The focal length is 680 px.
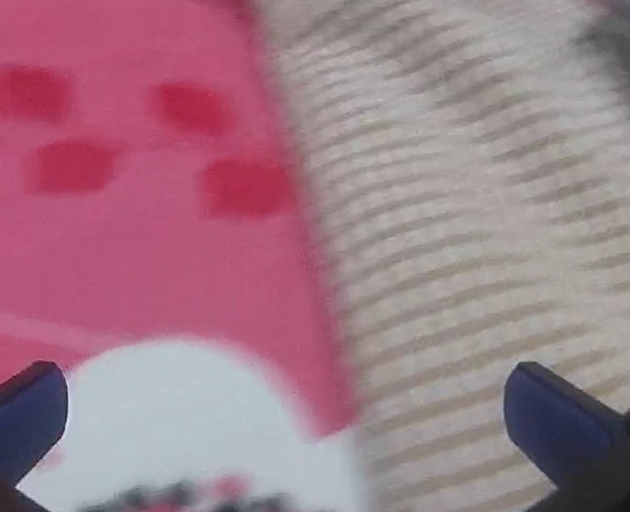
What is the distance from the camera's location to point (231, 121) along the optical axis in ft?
1.277

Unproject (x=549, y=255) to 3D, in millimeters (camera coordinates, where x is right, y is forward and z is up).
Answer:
(117, 325, -1)

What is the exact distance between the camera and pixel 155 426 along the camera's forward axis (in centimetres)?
26.5

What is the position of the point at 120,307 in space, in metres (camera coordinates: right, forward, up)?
(-0.087, 0.296, -0.024)

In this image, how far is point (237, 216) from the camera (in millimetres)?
345

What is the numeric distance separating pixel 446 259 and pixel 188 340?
12.3cm

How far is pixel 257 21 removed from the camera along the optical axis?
45.0cm

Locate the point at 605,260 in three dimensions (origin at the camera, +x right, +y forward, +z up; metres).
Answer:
(0.151, 0.332, -0.004)

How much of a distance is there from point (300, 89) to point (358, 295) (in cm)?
14.0

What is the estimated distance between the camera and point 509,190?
0.350 meters

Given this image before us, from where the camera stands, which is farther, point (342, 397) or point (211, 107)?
point (211, 107)

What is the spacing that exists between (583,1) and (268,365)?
1.207ft

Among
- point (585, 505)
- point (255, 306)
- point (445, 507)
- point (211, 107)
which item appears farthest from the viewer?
point (211, 107)

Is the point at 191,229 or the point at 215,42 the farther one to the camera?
the point at 215,42

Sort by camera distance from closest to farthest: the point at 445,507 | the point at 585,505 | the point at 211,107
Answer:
1. the point at 585,505
2. the point at 445,507
3. the point at 211,107

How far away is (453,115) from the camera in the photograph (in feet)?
1.227

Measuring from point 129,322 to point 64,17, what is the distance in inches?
9.57

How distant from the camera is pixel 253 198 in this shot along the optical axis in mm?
356

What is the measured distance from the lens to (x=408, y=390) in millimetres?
280

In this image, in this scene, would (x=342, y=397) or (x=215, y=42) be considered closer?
(x=342, y=397)

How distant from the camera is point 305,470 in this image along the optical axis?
10.54 inches

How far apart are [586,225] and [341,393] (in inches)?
6.36

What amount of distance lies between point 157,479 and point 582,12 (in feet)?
1.321
